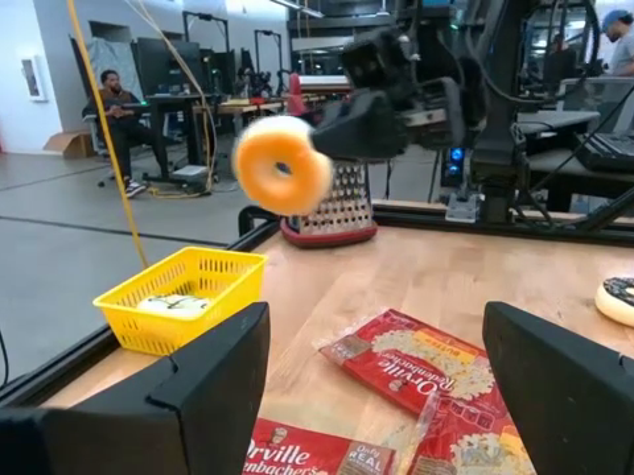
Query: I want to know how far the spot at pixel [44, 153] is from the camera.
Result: 5.765 metres
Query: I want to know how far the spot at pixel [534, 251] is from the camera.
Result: 0.625 metres
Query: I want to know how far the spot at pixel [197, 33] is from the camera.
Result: 4.909 metres
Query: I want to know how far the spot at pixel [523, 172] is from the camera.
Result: 0.675 metres
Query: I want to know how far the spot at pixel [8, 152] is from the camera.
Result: 5.875 metres
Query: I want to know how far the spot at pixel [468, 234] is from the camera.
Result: 0.707 metres
